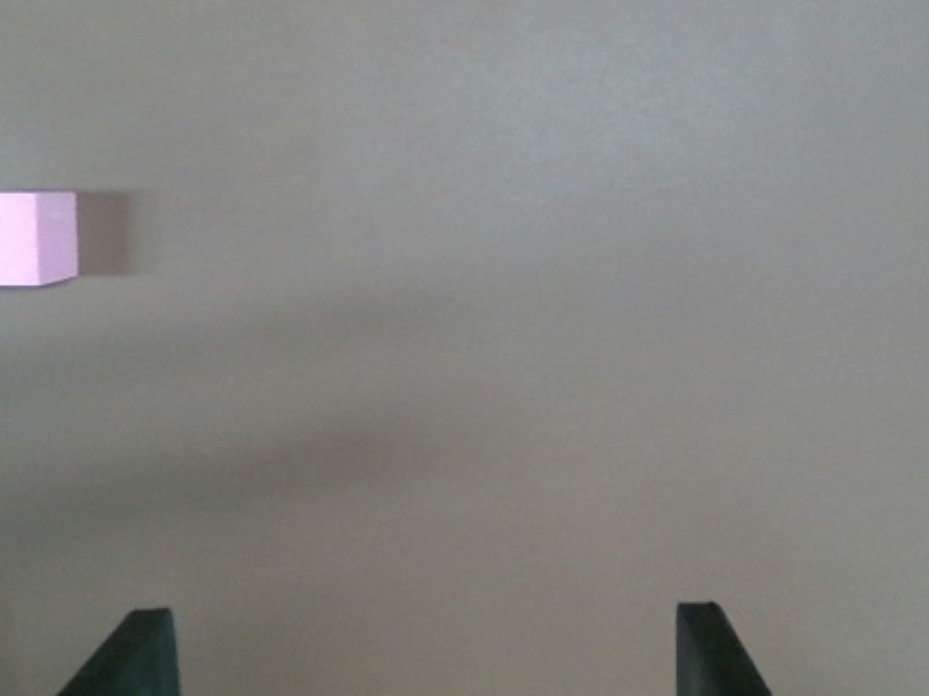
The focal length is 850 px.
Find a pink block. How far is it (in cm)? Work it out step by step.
Location: (1, 238)
Edge pixels: (6, 194), (6, 286)
Size in pixels = 286 - 194 = 92 px
Real size ≈ 5.8 cm
Distance = focal length * real size / size in pixels = 850 * 5.8 / 92 = 53.6 cm
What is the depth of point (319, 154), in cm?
58.7
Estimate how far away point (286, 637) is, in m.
0.632
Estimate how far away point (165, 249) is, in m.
0.593
